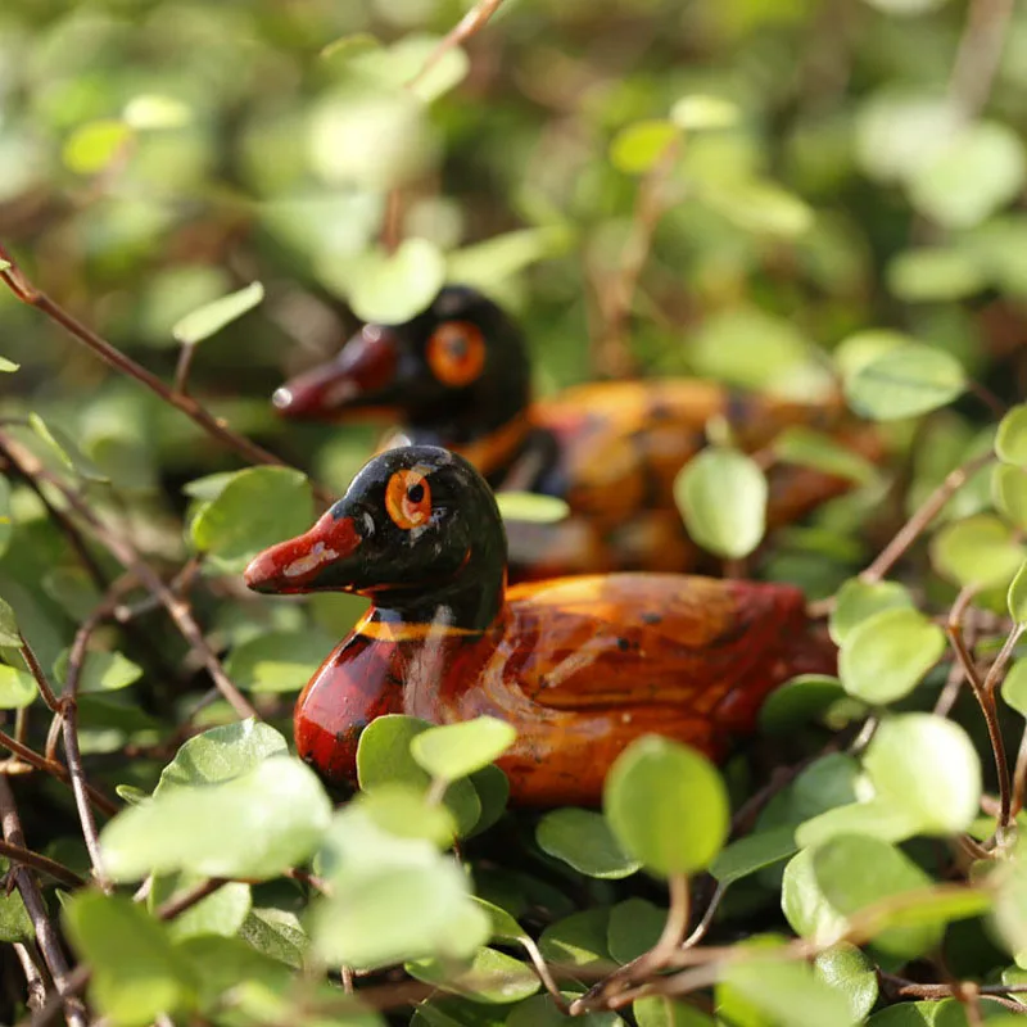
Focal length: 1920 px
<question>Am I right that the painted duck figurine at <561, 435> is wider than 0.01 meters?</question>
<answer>Yes</answer>
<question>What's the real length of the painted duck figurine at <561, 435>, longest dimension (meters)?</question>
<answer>0.060</answer>
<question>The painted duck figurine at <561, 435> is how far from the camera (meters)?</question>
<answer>0.206</answer>
